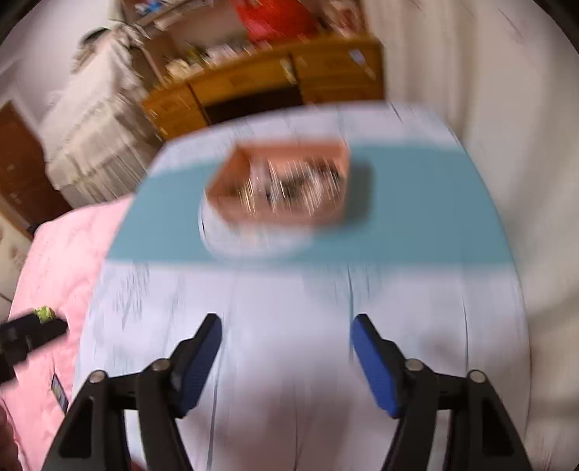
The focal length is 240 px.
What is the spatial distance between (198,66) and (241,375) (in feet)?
4.401

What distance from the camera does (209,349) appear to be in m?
0.092

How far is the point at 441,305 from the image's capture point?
0.632ft

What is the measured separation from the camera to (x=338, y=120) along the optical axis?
0.412m

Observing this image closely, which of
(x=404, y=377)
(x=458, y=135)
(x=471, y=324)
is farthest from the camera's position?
(x=458, y=135)

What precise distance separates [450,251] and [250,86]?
101.3cm

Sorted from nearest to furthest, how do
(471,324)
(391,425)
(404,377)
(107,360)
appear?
(404,377) → (391,425) → (471,324) → (107,360)

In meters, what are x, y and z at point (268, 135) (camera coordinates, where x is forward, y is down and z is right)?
(0.430, -0.195, -0.040)

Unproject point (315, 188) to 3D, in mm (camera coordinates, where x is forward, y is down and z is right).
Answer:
(300, -60, 33)

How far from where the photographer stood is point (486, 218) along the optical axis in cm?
22.8

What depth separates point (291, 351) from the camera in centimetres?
20.6

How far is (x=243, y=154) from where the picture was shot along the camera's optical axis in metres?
0.360

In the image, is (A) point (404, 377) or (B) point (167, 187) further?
(B) point (167, 187)

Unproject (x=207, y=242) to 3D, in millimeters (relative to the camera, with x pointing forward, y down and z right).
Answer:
(311, 8, -112)

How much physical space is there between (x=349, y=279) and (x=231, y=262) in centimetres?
14.1

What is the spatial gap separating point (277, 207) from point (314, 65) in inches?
33.41

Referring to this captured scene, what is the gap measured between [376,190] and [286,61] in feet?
2.687

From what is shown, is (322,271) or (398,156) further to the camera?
(398,156)

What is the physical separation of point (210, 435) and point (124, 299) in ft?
0.791

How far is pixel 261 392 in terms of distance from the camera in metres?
0.188

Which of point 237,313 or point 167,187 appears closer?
point 237,313

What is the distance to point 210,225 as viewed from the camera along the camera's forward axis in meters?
0.328

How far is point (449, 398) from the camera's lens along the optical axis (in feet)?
0.185
